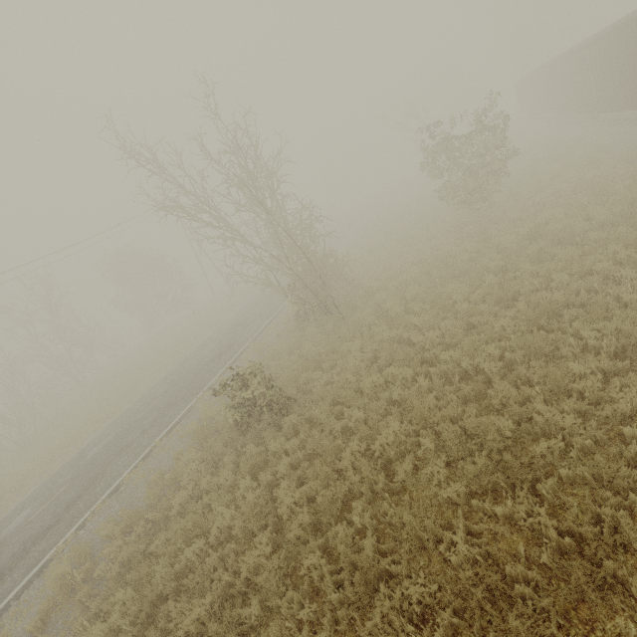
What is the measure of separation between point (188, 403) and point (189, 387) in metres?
1.79

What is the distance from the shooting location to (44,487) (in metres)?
14.4

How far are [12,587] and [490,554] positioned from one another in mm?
12824

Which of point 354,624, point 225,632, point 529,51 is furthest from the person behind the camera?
point 529,51

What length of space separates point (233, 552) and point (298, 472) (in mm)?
2080

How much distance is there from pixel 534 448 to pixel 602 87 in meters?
22.5

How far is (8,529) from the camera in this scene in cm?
1233

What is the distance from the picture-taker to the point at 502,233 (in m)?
13.5

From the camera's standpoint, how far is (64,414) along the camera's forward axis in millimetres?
25141

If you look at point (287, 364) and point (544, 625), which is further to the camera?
point (287, 364)

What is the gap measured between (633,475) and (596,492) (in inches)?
21.5

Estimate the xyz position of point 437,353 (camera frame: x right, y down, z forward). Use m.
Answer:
(3.31, 0.98, 8.87)

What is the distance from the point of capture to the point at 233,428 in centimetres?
1099

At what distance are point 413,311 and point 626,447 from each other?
7.71 metres

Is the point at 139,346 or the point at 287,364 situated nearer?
the point at 287,364

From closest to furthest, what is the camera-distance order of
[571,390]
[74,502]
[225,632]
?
1. [225,632]
2. [571,390]
3. [74,502]

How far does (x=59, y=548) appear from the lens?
31.7 ft

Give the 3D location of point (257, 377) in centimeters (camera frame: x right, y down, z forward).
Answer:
(-196, 190, 1022)

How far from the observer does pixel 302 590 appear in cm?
533

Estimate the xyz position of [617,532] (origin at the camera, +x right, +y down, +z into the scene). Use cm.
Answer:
(398, 286, 424)

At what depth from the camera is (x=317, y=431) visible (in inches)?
351

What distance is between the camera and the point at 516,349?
7.44 meters

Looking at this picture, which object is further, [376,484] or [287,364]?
[287,364]
